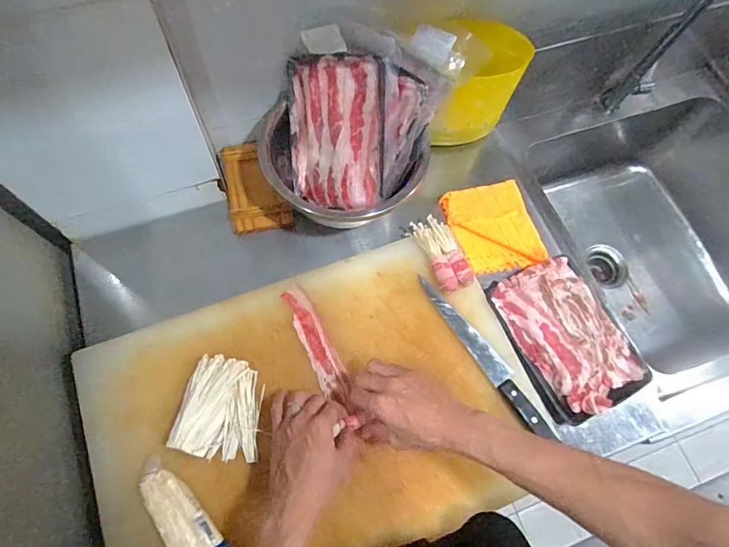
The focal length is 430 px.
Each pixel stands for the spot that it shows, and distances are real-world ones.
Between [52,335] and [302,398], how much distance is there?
36.6 centimetres

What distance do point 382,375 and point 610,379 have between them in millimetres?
349

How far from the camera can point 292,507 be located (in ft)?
1.438

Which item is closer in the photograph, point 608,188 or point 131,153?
point 131,153

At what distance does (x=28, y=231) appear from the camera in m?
0.603

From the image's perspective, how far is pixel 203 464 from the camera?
0.539 meters

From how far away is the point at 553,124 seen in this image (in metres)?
0.923

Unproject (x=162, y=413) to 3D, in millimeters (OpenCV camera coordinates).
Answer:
(-275, 190, 567)

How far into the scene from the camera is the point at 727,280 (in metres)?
1.069

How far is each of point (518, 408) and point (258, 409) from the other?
0.351m

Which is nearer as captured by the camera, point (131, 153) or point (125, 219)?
point (131, 153)

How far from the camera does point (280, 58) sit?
2.258 feet

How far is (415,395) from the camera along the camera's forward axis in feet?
1.617

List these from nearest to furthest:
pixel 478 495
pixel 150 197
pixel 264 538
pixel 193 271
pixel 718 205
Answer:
pixel 264 538, pixel 478 495, pixel 150 197, pixel 193 271, pixel 718 205

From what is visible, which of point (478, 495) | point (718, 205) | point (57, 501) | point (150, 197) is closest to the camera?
point (57, 501)

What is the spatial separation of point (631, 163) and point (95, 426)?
134.2cm

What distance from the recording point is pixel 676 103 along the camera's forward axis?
1.057 metres

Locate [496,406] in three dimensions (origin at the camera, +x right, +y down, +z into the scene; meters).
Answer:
(0.177, 0.181, 0.598)

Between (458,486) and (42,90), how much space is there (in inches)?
27.26

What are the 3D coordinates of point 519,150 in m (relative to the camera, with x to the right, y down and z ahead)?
(0.296, -0.237, 0.849)

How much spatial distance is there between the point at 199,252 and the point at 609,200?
99.3 cm

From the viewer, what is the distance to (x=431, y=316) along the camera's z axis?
0.639 meters

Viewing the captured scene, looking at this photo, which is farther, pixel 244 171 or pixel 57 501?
pixel 244 171
